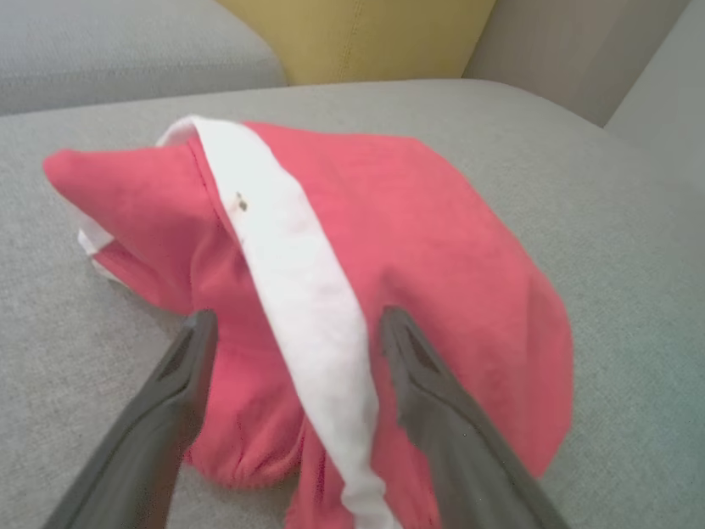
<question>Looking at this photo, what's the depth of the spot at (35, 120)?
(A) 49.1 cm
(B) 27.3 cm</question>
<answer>B</answer>
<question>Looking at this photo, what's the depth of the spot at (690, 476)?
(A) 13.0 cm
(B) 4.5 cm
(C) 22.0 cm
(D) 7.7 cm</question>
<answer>C</answer>
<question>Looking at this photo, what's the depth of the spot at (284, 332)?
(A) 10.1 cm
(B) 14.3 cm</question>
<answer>A</answer>
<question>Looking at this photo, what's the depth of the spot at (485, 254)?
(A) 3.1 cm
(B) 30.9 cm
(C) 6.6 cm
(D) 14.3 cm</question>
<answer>D</answer>
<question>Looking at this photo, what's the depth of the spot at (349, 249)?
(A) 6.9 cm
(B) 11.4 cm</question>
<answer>B</answer>
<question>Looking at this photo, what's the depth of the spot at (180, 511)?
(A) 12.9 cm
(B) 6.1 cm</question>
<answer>A</answer>
